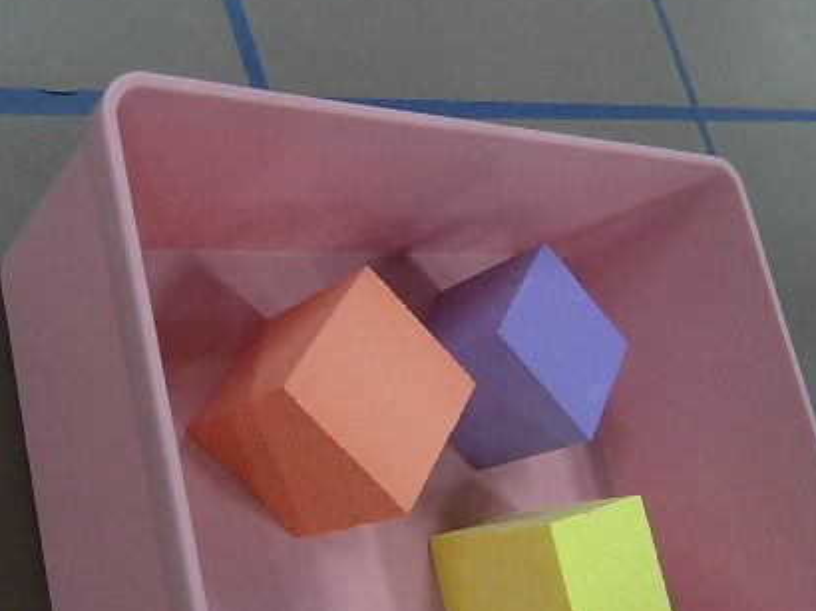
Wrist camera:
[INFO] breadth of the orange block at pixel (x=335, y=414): 8.4 centimetres
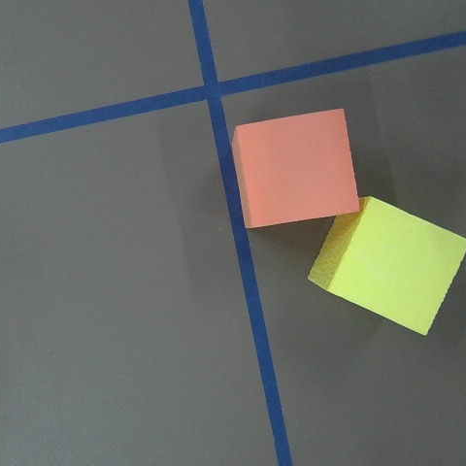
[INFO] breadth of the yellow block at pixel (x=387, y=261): 7.8 centimetres
